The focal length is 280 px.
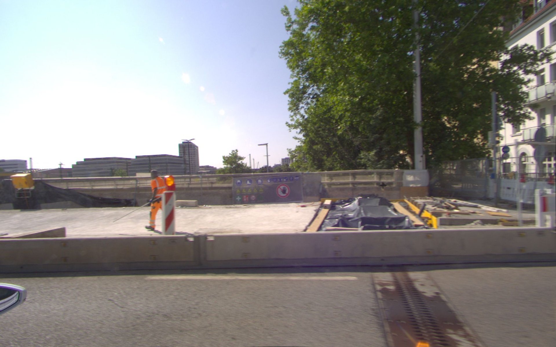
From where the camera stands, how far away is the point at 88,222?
32.7ft

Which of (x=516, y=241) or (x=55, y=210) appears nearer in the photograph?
(x=516, y=241)

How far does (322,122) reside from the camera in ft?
63.2

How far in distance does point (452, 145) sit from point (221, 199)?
11869 mm

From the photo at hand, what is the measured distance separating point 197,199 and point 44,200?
26.2 ft

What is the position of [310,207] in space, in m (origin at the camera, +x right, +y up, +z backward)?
(1.31, -1.14, -11.65)

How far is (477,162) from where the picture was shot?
1408 centimetres

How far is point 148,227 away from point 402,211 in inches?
324

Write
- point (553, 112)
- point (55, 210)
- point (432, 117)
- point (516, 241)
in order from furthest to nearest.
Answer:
point (553, 112)
point (432, 117)
point (55, 210)
point (516, 241)

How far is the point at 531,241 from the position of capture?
4.57 metres

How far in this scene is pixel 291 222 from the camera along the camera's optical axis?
359 inches

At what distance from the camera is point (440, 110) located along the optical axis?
46.0 ft

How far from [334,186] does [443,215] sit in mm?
5791

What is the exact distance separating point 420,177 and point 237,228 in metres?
10.1

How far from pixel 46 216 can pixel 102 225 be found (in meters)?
3.80

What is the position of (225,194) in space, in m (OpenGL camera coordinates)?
(-2.67, -0.76, -14.28)

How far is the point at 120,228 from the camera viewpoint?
8866mm

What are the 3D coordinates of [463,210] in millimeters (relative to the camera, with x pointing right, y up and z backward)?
(6051, -1005, -9284)

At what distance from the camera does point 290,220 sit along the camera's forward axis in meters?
9.34

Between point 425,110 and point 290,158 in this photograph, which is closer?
point 425,110

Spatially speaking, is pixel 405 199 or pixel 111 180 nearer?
pixel 405 199

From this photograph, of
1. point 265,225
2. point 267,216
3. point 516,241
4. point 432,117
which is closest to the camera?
point 516,241

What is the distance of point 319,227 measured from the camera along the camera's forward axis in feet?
27.2
